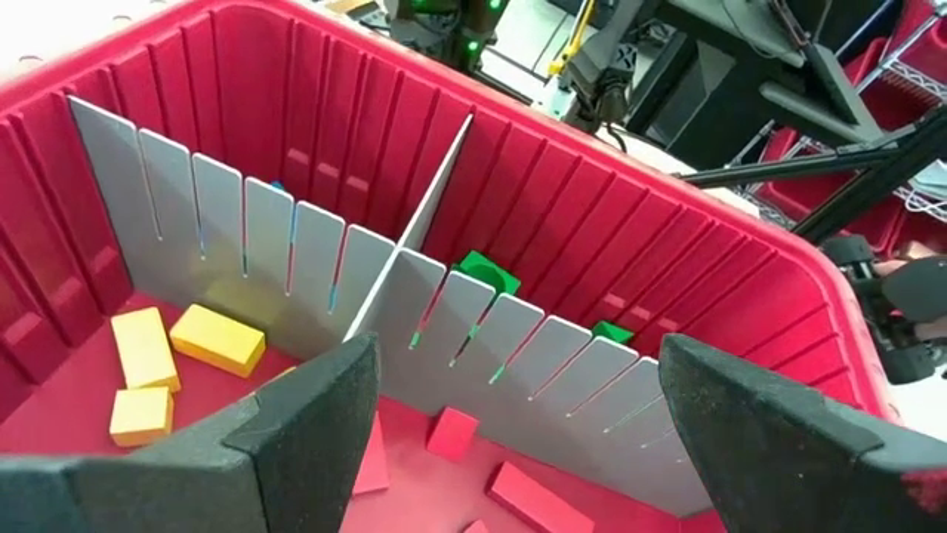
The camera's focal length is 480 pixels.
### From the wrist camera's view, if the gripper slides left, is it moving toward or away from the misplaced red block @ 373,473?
toward

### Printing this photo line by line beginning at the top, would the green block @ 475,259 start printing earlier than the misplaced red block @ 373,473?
yes

